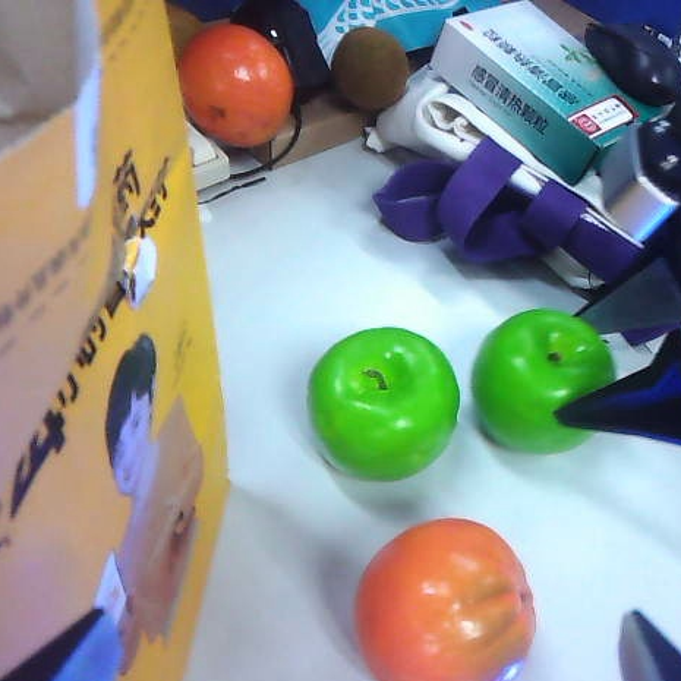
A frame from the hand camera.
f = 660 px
Input: Measure the width of the green apple at 382,394 from the image.
Output: 7.4 cm
